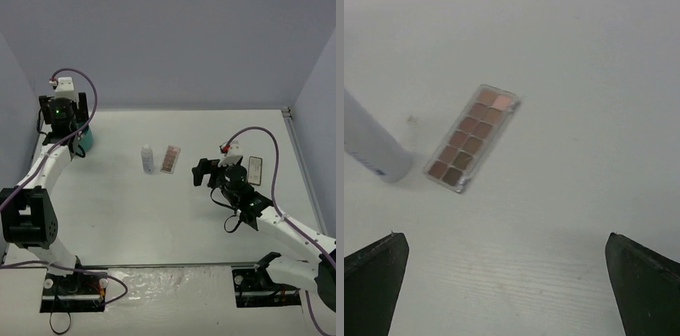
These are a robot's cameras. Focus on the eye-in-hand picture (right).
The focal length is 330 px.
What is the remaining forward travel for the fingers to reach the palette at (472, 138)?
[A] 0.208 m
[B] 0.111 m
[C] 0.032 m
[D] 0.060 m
[A]

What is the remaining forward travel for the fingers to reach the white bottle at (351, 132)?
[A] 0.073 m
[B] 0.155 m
[B]

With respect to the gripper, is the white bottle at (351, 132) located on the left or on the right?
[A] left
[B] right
[A]

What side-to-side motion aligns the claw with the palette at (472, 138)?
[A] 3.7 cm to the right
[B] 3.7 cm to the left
[B]

